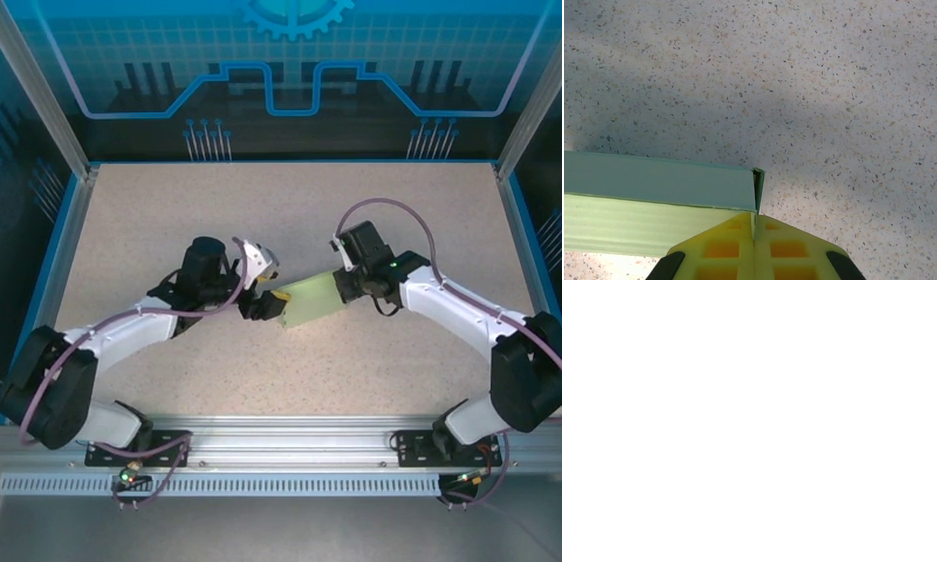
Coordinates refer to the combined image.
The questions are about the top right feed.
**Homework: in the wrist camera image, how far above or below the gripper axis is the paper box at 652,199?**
Up by 1.4 centimeters

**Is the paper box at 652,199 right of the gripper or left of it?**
Left

